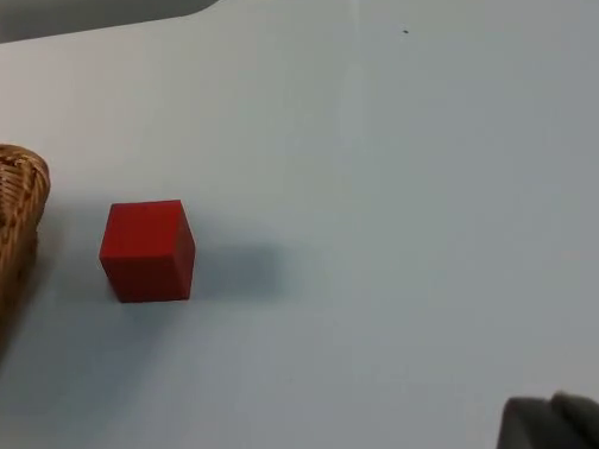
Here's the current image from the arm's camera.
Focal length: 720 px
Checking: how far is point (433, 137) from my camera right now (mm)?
585 mm.
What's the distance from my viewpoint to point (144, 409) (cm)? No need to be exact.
44 cm.
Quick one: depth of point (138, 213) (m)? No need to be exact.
0.48 m.
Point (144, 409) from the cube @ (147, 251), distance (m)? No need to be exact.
0.10 m.
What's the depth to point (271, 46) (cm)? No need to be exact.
69 cm.
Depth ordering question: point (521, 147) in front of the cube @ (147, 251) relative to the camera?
No.
